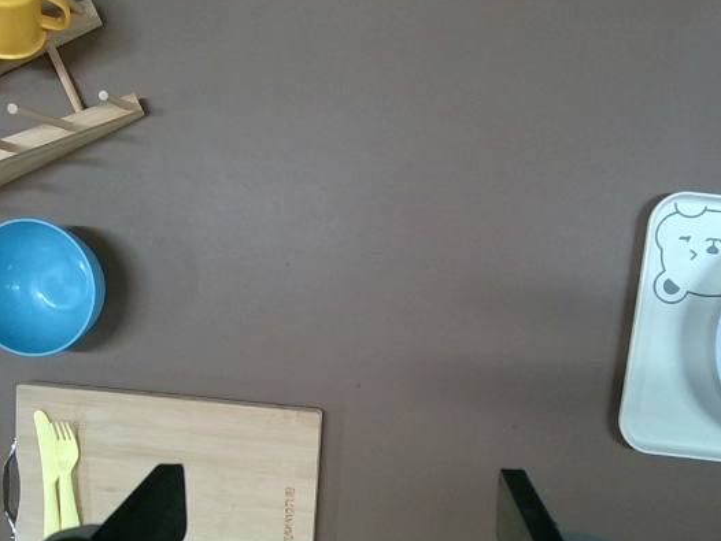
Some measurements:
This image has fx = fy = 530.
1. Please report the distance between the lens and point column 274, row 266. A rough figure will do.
Depth: 56 centimetres.
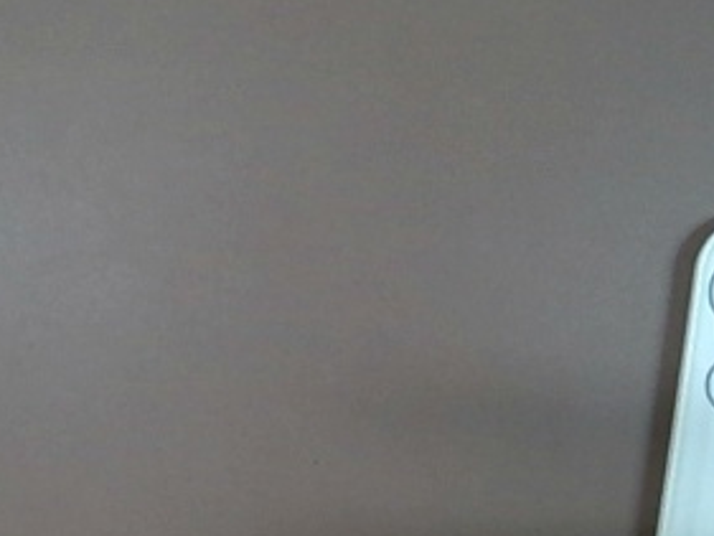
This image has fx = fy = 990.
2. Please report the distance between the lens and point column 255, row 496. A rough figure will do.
Depth: 54 centimetres.
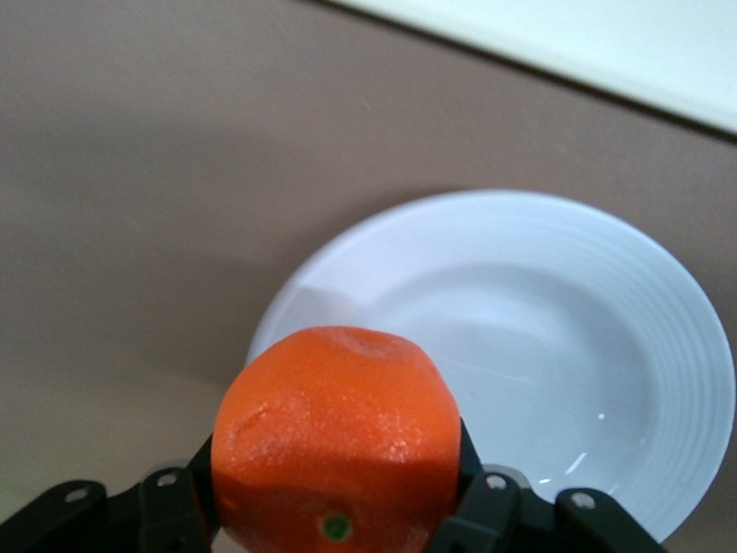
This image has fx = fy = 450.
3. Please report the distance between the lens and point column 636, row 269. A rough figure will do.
Depth: 19 centimetres.
